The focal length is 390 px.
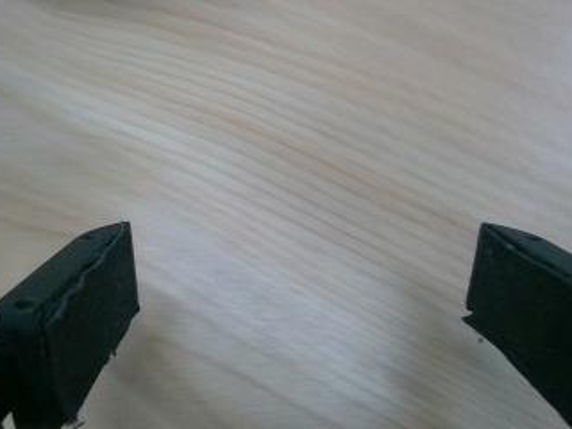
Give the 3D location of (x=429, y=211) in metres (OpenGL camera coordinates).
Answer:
(0.046, 0.001, -0.128)

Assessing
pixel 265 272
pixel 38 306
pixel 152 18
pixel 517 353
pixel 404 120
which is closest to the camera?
pixel 38 306

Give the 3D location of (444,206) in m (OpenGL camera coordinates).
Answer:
(0.051, 0.003, -0.129)

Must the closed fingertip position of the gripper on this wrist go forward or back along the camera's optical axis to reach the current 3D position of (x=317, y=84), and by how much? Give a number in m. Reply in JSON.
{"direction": "forward", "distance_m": 0.039}

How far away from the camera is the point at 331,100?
0.148 meters

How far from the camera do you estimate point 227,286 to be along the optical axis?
0.113 m

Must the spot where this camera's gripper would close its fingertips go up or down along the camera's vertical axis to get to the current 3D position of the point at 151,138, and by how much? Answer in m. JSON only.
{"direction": "up", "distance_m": 0.033}

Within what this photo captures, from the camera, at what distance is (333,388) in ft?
0.334

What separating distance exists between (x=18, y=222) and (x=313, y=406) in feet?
0.342

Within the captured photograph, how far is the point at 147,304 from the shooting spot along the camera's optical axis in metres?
0.109

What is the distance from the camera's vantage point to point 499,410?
0.102 meters

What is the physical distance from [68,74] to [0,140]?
0.037 meters

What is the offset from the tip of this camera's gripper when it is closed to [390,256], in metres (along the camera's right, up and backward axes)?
(0.028, -0.006, -0.007)

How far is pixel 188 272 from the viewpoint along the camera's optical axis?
11.4 centimetres

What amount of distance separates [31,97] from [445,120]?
0.511ft

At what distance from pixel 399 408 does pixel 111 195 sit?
0.105 metres

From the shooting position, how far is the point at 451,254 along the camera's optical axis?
0.398 ft

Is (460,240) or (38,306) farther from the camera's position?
(460,240)

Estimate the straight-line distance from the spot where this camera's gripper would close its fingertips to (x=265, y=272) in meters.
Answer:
0.015

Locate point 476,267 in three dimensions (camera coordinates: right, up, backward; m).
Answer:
(0.043, -0.012, -0.090)

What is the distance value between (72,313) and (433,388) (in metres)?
0.089

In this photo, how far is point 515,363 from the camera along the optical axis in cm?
8.0

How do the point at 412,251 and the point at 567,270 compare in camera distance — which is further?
the point at 412,251

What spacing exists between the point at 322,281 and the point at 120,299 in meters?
0.057

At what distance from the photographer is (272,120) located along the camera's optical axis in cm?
14.2

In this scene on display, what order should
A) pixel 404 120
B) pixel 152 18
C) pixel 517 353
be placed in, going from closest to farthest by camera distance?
pixel 517 353 → pixel 404 120 → pixel 152 18

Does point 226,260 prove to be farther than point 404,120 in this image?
No
